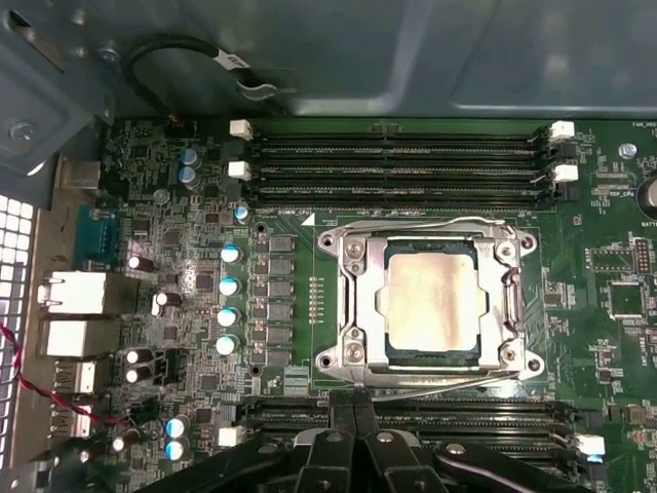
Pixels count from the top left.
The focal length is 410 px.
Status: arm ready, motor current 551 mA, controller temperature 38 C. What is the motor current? 551 mA
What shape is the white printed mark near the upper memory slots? Triangle
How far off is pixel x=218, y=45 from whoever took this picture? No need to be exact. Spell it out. Fifteen centimetres.
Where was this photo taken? It shows the inside of an open computer case.
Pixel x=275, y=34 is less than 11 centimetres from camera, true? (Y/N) N.
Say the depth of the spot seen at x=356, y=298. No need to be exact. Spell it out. Eighteen centimetres.
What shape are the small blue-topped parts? They are small round cylinders.
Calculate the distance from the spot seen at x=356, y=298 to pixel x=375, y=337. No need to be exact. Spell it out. Two centimetres.
